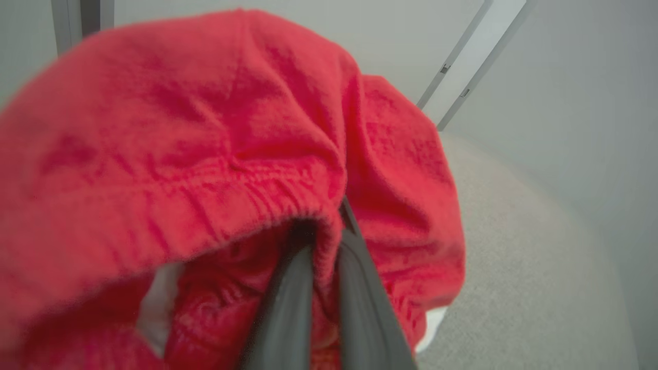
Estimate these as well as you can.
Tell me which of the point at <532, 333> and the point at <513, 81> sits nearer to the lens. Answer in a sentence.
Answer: In the depth comparison of the point at <532, 333> and the point at <513, 81>, the closer one is the point at <532, 333>.
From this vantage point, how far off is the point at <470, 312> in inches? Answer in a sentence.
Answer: From the viewpoint of this photo, the point at <470, 312> is 7.1 inches away.
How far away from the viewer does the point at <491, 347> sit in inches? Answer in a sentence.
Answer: The point at <491, 347> lies at roughly 6.4 inches from the camera.
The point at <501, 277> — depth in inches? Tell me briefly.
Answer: The depth of the point at <501, 277> is 9.0 inches.
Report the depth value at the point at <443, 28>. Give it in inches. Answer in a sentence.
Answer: Seen from the camera, the point at <443, 28> lies at a depth of 32.6 inches.
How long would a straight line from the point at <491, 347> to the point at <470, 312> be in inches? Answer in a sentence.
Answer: The segment joining the point at <491, 347> and the point at <470, 312> has a length of 1.0 inches.
